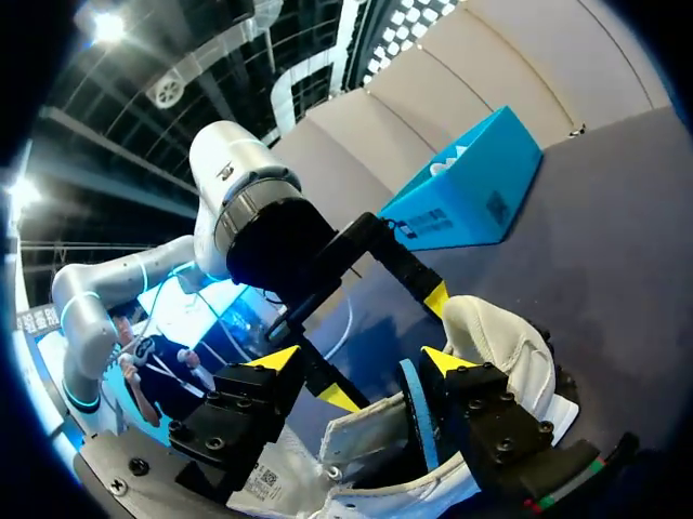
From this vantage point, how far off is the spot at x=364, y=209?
69.8 inches
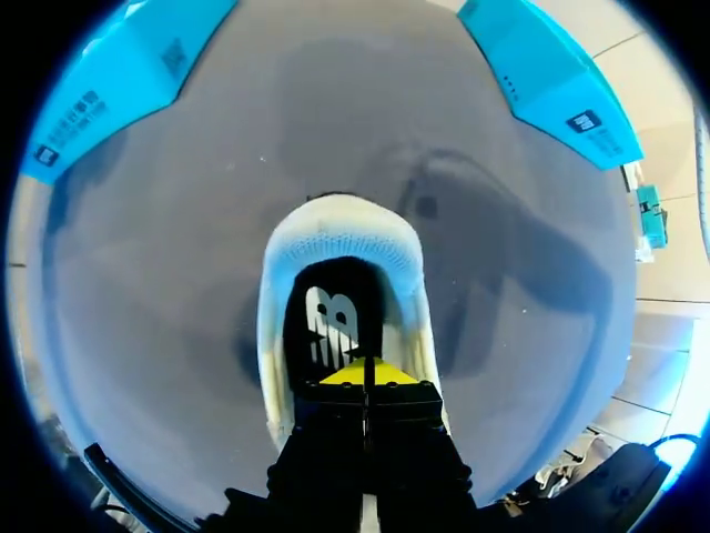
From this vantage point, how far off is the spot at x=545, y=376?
8.9 inches
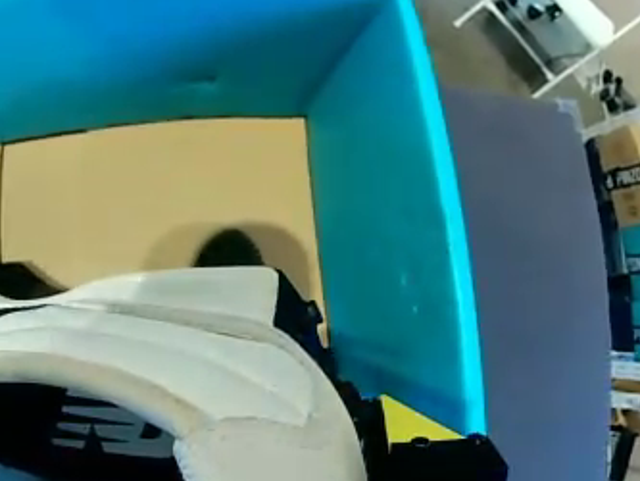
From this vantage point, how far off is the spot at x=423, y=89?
5.4 inches
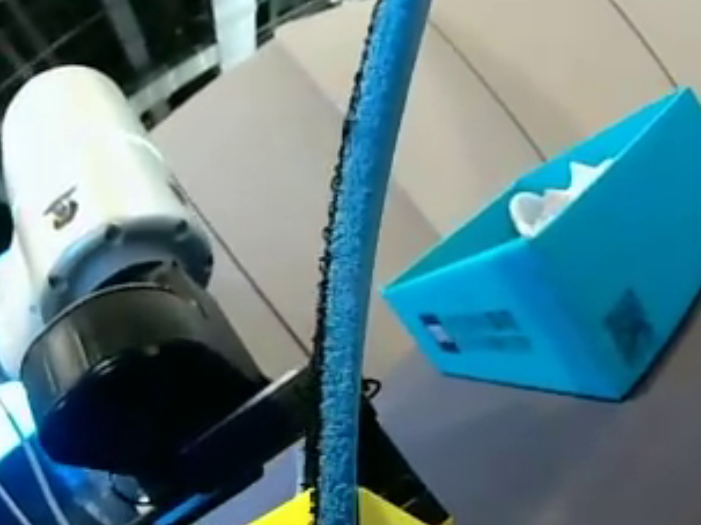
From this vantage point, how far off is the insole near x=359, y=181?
2.8 inches
